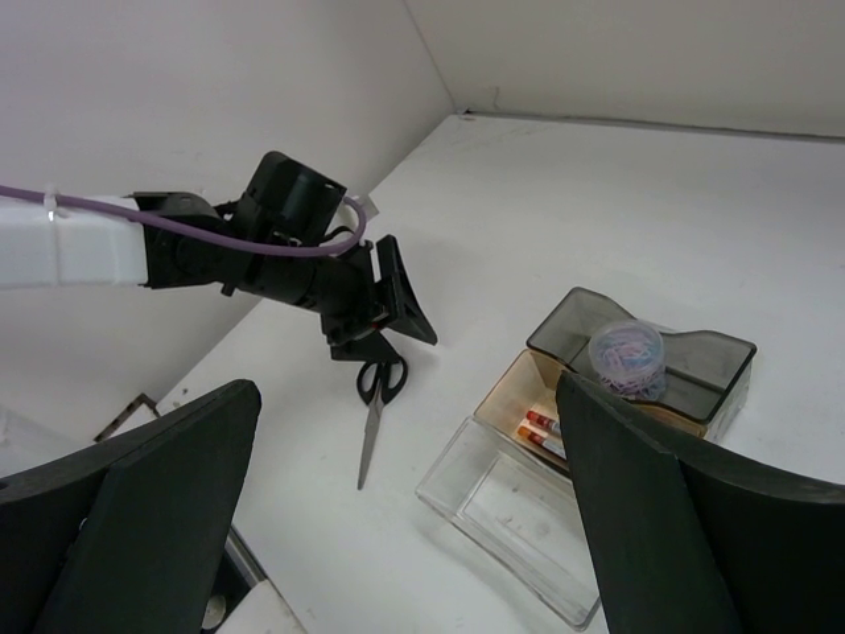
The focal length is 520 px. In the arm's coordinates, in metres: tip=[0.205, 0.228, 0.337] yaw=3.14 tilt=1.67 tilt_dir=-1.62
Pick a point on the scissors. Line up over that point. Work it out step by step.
Scissors: at (376, 392)
Where the gripper would land: below the picture
Error right in the picture ≈ -0.185 m
Error up in the picture ≈ 0.272 m
Picture right, in the arm's axes = (cos(yaw), sin(yaw)) = (cos(3.14), sin(3.14)) = (-1.000, 0.002)
Picture up, in the arm's axes = (-sin(yaw), cos(yaw)) = (-0.002, -1.000)
Move = error right × picture right + error up × picture up = -0.185 × (-1.000, 0.002) + 0.272 × (-0.002, -1.000) = (0.184, -0.272) m
Target = tip + move = (0.205, 0.228) + (0.184, -0.272) = (0.389, -0.044) m
Length of the move = √(0.184² + (-0.272)²) = 0.328 m
Lined up already (within 0.02 m)? 0.328 ≥ 0.02, so no
